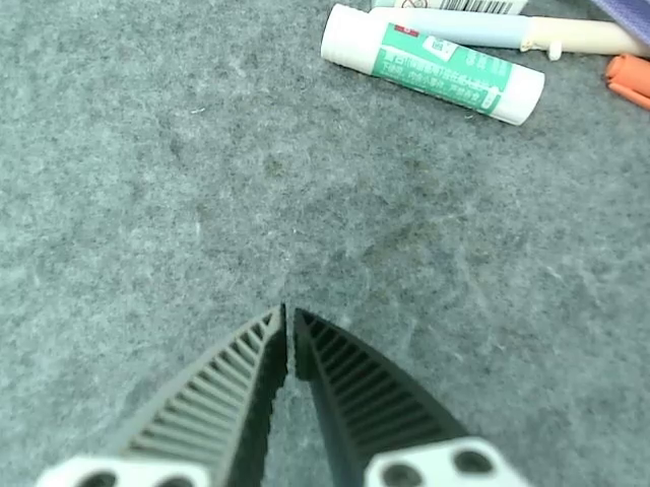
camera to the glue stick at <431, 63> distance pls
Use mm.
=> About 164 mm
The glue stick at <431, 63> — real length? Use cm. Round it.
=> About 8 cm
